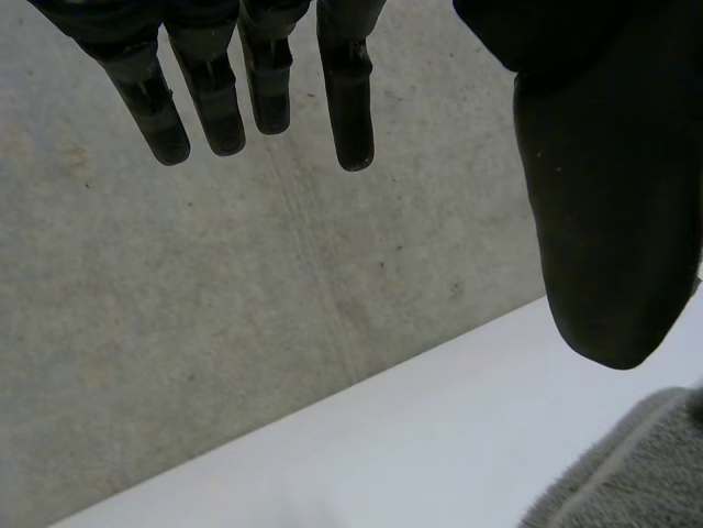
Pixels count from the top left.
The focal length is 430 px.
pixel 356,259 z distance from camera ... 64.4 centimeters.
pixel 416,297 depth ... 67.5 centimeters.
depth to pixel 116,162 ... 54.0 centimeters.
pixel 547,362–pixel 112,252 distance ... 55.1 centimeters.
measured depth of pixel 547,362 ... 51.7 centimeters.
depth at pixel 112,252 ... 53.5 centimeters.
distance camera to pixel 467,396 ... 49.9 centimeters.
